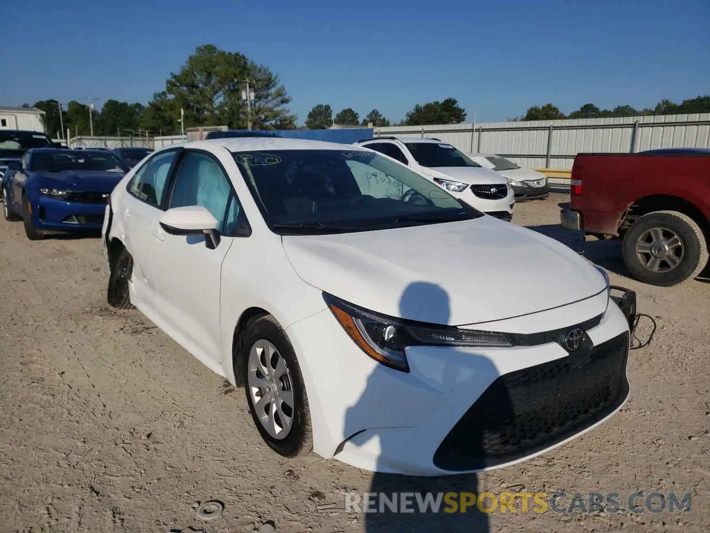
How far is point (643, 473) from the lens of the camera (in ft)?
9.03

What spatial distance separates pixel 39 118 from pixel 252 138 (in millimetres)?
60592

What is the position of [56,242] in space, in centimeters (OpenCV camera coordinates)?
(-487, -39, 899)

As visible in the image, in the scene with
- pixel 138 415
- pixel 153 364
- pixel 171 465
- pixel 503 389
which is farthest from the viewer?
pixel 153 364

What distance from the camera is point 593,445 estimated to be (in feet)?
9.93

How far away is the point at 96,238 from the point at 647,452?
8.99 m

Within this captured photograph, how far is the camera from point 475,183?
980cm

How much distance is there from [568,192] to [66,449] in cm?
1692

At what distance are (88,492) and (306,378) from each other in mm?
1207

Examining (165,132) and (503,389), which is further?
(165,132)

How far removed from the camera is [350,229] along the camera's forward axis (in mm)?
3094

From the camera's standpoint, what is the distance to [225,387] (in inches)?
146

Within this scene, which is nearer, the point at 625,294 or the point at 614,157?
the point at 625,294

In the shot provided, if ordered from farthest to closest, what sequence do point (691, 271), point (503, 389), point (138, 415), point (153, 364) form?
point (691, 271) > point (153, 364) > point (138, 415) > point (503, 389)

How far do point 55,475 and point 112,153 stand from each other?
927 centimetres

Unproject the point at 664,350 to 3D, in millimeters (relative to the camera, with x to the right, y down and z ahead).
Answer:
(2436, 658, 4336)

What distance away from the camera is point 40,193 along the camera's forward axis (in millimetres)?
8508

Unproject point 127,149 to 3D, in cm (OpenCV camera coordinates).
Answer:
(-937, -483, 2266)

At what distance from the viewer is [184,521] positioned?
243 cm

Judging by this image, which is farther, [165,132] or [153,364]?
[165,132]

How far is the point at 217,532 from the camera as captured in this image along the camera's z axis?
2352 mm

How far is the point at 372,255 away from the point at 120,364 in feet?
7.96

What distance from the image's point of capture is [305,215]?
3.18m
